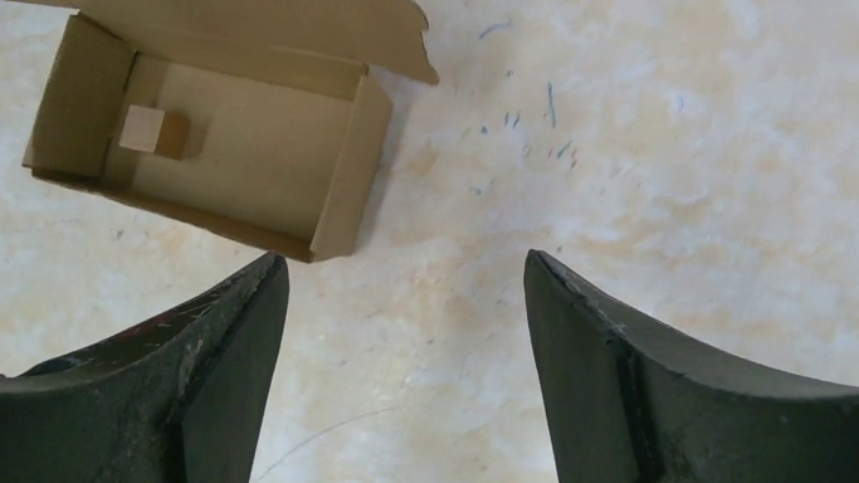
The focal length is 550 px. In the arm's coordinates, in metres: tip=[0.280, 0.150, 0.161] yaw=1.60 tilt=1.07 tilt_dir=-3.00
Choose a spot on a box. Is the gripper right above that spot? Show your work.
Box: pixel (229, 32)
Spot straight below the gripper: (463, 277)
Gap right in the picture ≈ -0.108 m
Gap up in the picture ≈ 0.117 m
Picture right, in the arm's axes = (cos(yaw), sin(yaw)) = (cos(1.60), sin(1.60)) = (-0.029, 1.000)
Picture up, in the arm's axes = (-sin(yaw), cos(yaw)) = (-1.000, -0.029)
Move = gap right · picture right + gap up · picture up = -0.108 · (-0.029, 1.000) + 0.117 · (-1.000, -0.029) = (-0.114, -0.111) m
Goal = tip + move = (0.280, 0.150) + (-0.114, -0.111) = (0.166, 0.039) m
Length of the move = √((-0.114)² + (-0.111)²) = 0.159 m
Lined up (within 0.02 m)? 0.159 ≥ 0.02, so no
